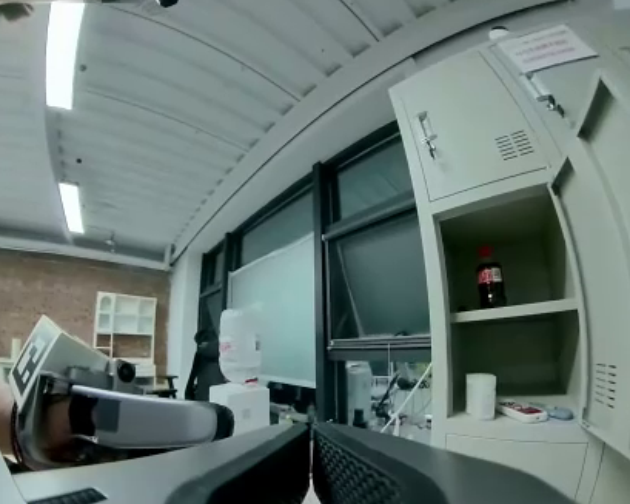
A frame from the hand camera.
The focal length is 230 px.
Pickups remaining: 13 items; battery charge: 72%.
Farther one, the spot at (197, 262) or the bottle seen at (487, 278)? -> the spot at (197, 262)
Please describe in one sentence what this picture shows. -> The picture shows a wide-angle view of a room with grey metal lockers on the right, one of them open with a dark drink bottle on its shelf, alongside dark-framed windows, a water dispenser, a brick wall and a gripper at the lower edge.
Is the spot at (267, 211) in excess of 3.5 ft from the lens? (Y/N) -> Y
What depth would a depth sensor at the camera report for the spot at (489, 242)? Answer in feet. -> 2.0 ft
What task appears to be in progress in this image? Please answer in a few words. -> Possibly reaching toward an open locker
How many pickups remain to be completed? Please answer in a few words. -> 13 items
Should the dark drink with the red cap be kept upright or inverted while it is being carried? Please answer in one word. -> Upright
